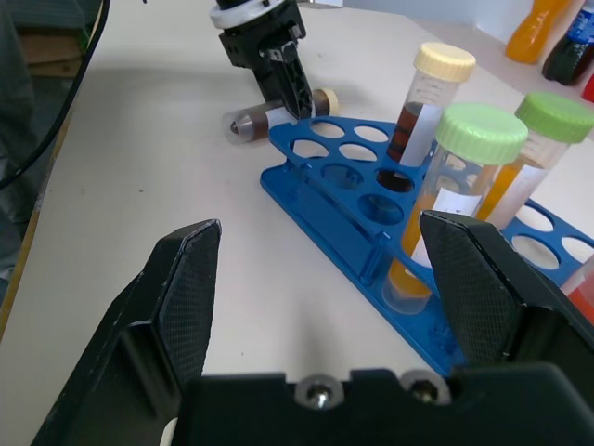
[request] If I'm looking through this camera, how far away is the spot at x=332, y=352? [cm] Format: JSON
[reply] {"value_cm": 19.0}
[request] Depth reading at the spot at x=344, y=203? [cm] Format: JSON
[reply] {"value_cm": 21.1}
[request] How far away does the spot at x=297, y=360 sit from the point where this was shot? [cm] Format: JSON
[reply] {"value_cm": 18.3}
[request] The spot at x=277, y=257 closer than 15 centimetres to the lens? Format: JSON
[reply] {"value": false}
[request] Of the two, the spot at x=166, y=177 and the spot at x=520, y=296, which one is farther back? Format: JSON
[reply] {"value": "spot at x=166, y=177"}
